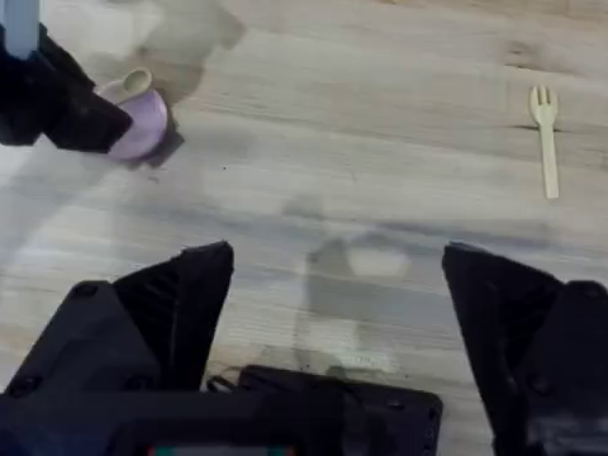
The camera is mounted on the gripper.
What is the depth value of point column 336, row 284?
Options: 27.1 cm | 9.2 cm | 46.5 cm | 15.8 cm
46.5 cm
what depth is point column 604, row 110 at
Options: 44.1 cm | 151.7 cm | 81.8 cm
44.1 cm
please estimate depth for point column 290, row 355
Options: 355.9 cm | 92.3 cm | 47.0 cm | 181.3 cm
47.0 cm
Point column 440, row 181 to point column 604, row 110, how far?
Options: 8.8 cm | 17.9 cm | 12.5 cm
17.9 cm
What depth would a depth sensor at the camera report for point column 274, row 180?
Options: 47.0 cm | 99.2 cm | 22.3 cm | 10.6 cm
47.0 cm
